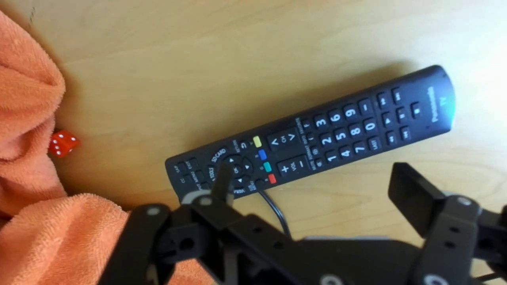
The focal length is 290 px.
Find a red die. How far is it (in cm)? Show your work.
Position in the image: (63, 143)
Edge pixels: (52, 154), (70, 133)
Size in the image = √((70 − 52)² + (154 − 133)²) = 28 px
True size ≈ 2.2 cm
Depth = focal length × true size / size in the image = 290 × 2.2 / 28 = 22.8 cm
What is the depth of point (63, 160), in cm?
26.2
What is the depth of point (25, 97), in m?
0.213
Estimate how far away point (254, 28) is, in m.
0.211
